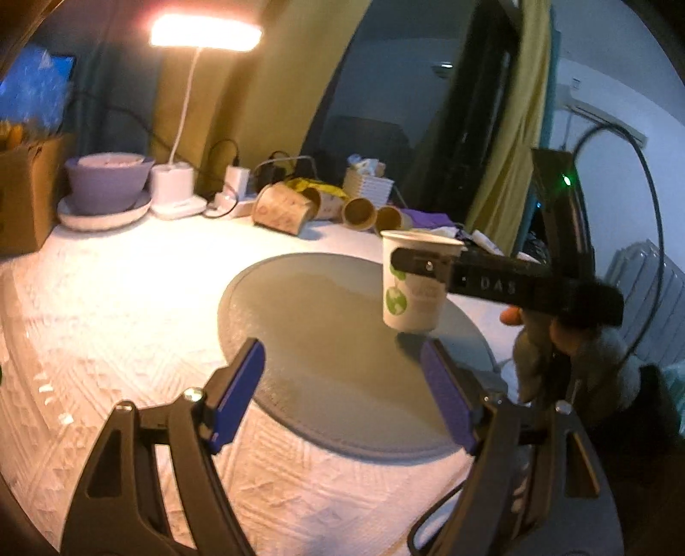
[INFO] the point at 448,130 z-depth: 1085 mm
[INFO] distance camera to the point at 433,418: 175 mm
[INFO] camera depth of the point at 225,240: 350 mm
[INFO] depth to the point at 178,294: 215 mm
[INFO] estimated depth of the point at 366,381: 196 mm
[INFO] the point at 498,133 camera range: 933 mm
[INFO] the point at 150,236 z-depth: 288 mm
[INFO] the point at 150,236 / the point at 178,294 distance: 148 mm
